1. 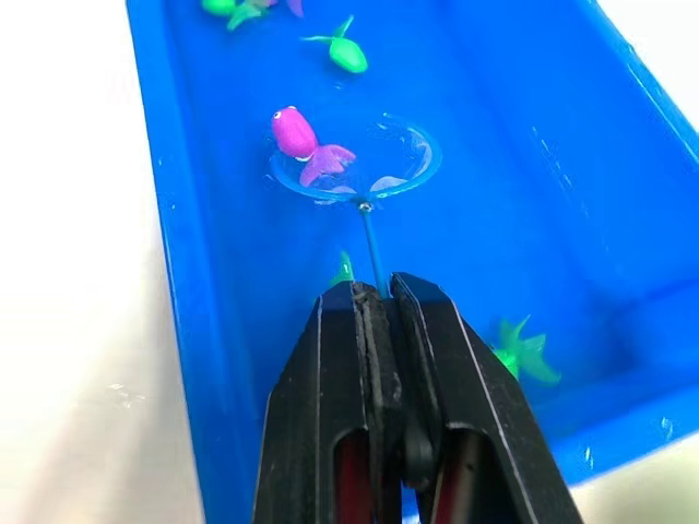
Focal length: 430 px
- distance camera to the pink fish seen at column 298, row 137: 180 millimeters
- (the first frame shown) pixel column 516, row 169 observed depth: 217 millimeters
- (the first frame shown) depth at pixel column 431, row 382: 61 millimeters
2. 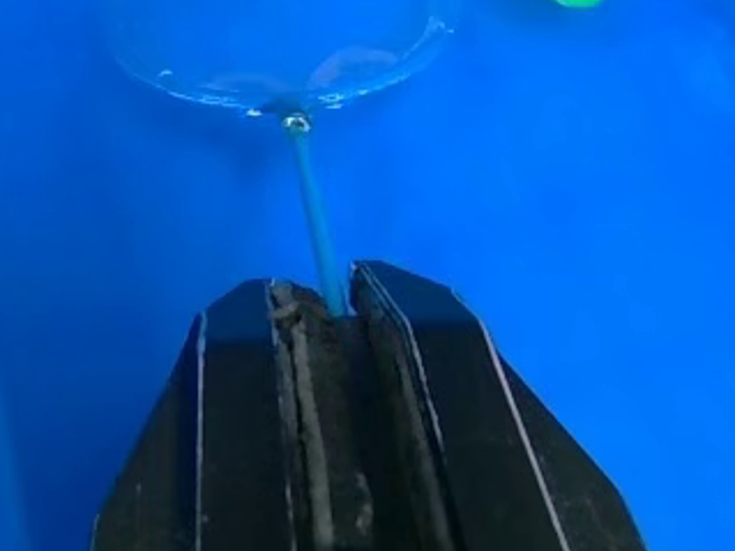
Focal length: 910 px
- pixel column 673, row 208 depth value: 186 millimeters
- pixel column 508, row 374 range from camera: 72 millimeters
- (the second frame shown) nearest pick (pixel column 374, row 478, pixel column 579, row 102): Pixel column 374, row 478
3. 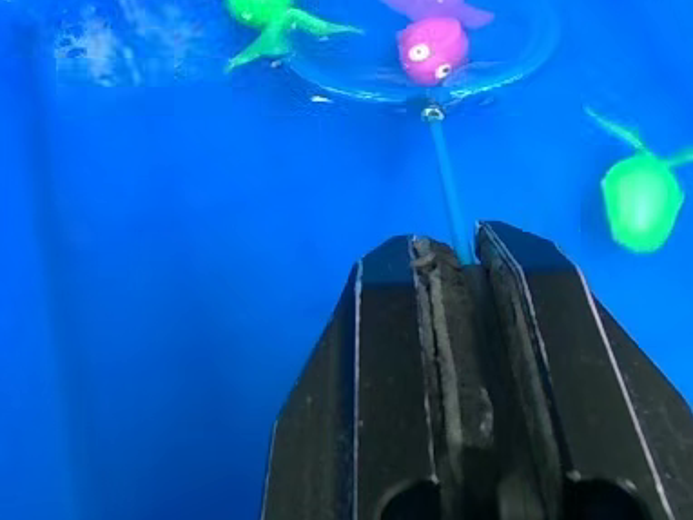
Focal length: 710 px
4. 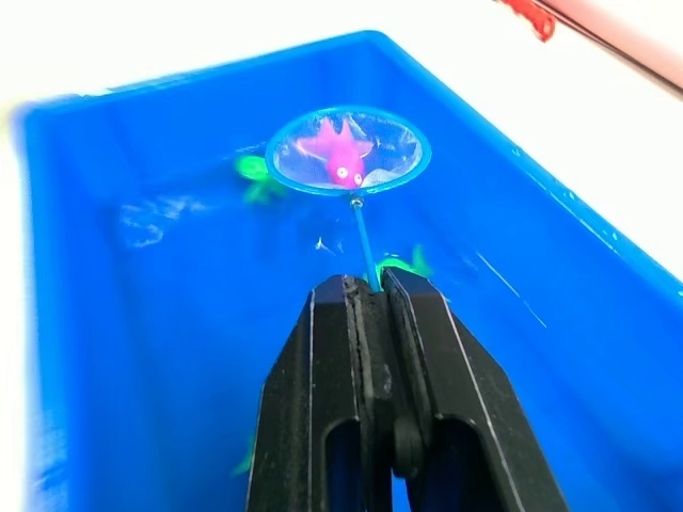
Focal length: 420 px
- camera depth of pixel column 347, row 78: 252 millimeters
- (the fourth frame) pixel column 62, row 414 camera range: 111 millimeters
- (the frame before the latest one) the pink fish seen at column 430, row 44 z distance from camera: 164 millimeters
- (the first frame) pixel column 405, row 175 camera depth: 192 millimeters
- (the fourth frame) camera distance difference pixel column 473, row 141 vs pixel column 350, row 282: 110 millimeters
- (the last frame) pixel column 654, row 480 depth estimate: 154 millimeters
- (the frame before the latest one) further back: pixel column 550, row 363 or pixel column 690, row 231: Pixel column 690, row 231
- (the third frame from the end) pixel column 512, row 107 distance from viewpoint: 184 millimeters
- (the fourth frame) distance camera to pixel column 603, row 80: 388 millimeters
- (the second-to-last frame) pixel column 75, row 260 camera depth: 165 millimeters
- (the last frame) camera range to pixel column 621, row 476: 159 millimeters
